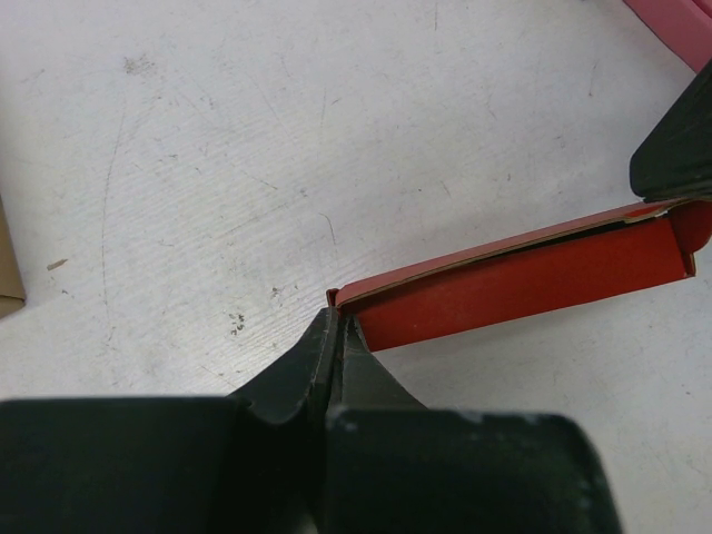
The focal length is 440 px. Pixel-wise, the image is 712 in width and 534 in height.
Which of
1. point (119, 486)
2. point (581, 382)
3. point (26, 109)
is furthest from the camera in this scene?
point (26, 109)

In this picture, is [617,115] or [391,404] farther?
[617,115]

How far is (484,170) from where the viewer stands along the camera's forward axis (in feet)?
0.801

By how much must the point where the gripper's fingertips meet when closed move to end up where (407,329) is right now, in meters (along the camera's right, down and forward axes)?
(0.026, 0.005, 0.019)

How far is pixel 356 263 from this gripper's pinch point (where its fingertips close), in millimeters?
92

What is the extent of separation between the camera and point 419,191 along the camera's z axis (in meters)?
0.244

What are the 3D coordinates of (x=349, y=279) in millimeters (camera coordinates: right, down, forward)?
(-2, 4, 237)

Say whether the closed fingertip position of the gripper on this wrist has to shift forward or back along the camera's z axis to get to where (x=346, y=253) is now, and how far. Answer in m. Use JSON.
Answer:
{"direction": "forward", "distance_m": 0.090}

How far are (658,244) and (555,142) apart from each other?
11.0cm

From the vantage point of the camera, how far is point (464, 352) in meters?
0.228

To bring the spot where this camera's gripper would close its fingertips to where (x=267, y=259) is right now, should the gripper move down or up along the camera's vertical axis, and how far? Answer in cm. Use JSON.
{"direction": "up", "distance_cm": 2.4}

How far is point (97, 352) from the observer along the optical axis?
0.237 m

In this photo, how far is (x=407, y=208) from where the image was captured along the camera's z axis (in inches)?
9.54

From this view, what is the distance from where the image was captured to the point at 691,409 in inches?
8.58

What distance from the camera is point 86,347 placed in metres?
0.238

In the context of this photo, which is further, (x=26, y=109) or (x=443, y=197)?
(x=26, y=109)

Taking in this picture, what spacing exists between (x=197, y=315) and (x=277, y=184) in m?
0.085

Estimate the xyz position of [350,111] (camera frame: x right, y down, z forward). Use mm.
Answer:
(-2, -93, 254)

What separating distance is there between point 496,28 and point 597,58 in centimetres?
6.1

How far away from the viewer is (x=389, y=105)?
0.832 ft

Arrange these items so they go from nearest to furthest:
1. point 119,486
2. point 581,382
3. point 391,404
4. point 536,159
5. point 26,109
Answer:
1. point 119,486
2. point 391,404
3. point 581,382
4. point 536,159
5. point 26,109

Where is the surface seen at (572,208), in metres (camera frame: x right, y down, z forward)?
(0.120, -0.035, 0.238)

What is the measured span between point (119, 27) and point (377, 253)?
0.218 meters

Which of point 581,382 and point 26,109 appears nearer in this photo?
point 581,382

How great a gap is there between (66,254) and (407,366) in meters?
0.202

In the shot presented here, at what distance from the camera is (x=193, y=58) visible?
26.5cm

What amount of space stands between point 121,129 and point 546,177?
24.9 centimetres
